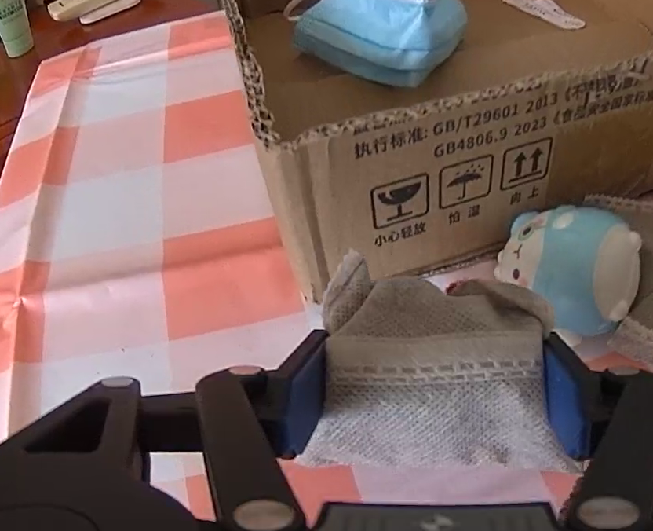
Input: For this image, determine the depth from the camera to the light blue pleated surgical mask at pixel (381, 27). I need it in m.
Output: ~0.263 m
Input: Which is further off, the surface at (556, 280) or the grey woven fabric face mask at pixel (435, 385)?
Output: The surface at (556, 280)
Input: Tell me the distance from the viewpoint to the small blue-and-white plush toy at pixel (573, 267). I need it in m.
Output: ~0.170 m
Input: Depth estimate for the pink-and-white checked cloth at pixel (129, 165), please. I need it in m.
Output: ~0.292 m
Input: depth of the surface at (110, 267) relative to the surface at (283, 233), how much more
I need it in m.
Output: ~0.049 m
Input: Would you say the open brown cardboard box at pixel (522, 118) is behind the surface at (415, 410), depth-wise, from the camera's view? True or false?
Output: True
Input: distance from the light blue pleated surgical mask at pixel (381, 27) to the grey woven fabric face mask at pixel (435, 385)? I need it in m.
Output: ~0.197 m
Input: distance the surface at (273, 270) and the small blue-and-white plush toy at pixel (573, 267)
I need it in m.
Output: ~0.117 m
